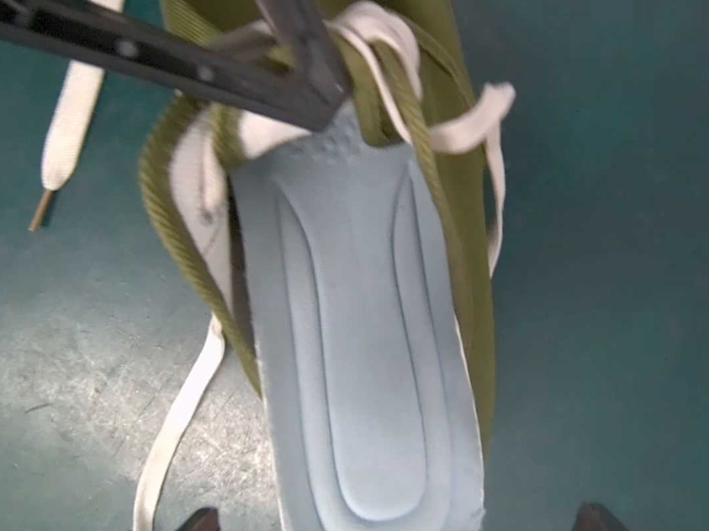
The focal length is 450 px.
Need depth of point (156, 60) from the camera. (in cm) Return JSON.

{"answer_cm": 9.6}

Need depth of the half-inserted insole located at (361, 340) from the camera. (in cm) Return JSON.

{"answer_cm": 14.4}

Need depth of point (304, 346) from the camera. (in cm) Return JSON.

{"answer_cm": 14.1}

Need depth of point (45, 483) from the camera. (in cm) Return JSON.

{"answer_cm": 20.9}

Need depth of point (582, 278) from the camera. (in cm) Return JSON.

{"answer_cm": 22.1}

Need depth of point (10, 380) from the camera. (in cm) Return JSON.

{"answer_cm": 20.6}

